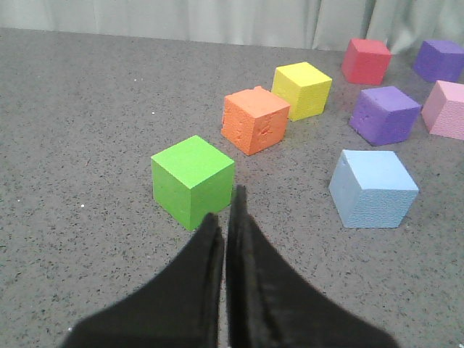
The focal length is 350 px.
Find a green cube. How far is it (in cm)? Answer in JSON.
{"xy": [192, 173], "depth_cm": 33.7}
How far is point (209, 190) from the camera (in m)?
0.347
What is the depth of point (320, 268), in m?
0.341
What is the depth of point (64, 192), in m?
0.388
